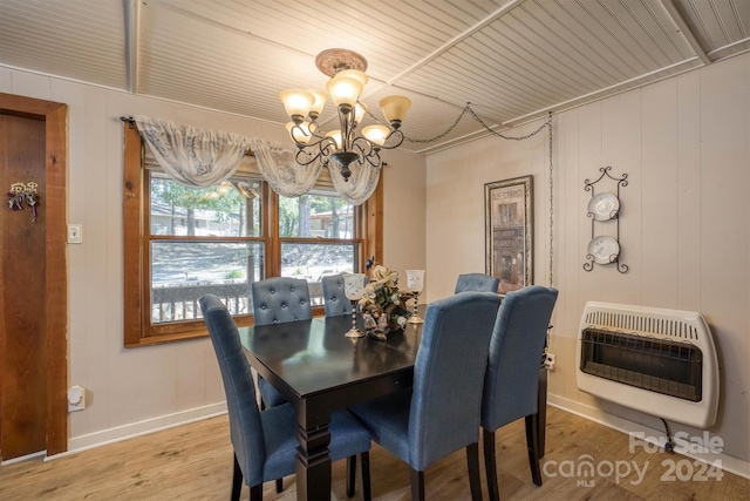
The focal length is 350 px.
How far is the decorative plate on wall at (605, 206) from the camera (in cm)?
254.1
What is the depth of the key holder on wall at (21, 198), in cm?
219.2
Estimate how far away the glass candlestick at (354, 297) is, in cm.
198.6
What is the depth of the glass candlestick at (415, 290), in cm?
222.9
